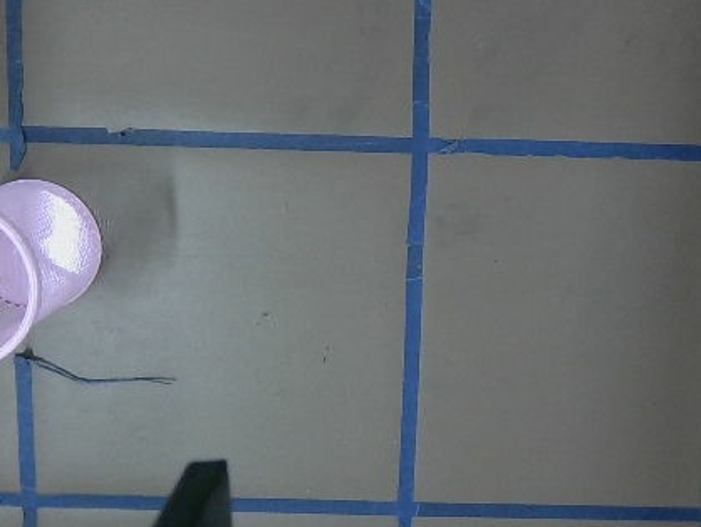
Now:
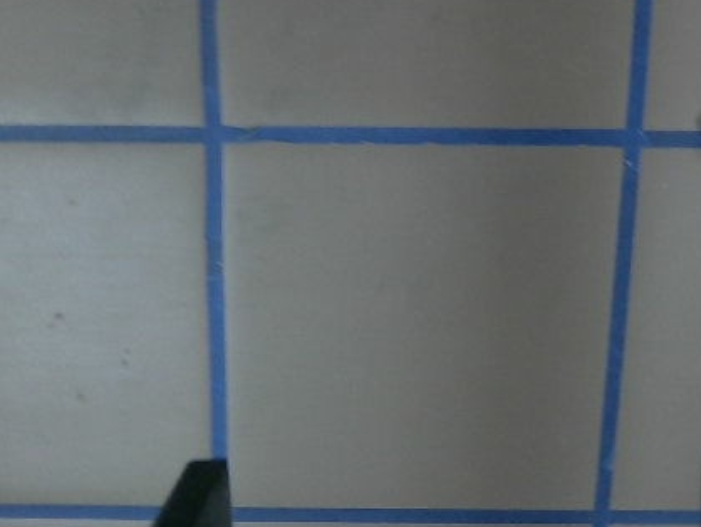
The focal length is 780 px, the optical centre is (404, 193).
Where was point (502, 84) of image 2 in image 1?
[686, 105]
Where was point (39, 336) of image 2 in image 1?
[244, 333]
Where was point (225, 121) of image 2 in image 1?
[432, 133]
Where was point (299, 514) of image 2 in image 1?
[477, 509]
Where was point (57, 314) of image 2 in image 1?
[263, 312]
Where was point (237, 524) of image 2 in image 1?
[417, 519]
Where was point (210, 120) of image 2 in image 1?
[418, 131]
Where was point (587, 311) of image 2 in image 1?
out of view
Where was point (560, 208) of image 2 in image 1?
out of view
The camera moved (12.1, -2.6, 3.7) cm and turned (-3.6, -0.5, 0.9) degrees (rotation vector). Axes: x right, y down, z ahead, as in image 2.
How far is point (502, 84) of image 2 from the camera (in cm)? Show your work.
In image 1: (686, 105)
Lens distortion: small
Without the rotation = (686, 105) rotated by (3.6, 0.5, -0.9) degrees = (695, 50)
Shift in x = 695 - 502 = 193 px
Pixels from centre = 695 - 404 = 291 px
Depth = (focal length · move right - pixels from centre · move ahead) / shift = (780 · 12.1 - 291 · 3.7) / 193 = (9438 - 1076.7) / 193 = 8361.3 / 193 = 43.3 cm
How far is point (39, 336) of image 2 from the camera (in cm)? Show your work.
In image 1: (244, 333)
Lens distortion: small
Without the rotation = (244, 333) rotated by (3.6, 0.5, -0.9) degrees = (254, 285)
Shift in x = 254 - 39 = 215 px
Pixels from centre = 254 - 404 = -150 px
Depth = (focal length · move right - pixels from centre · move ahead) / shift = (780 · 12.1 - (-150) · 3.7) / 215 = (9438 - (-555)) / 215 = 9993 / 215 = 46.5 cm
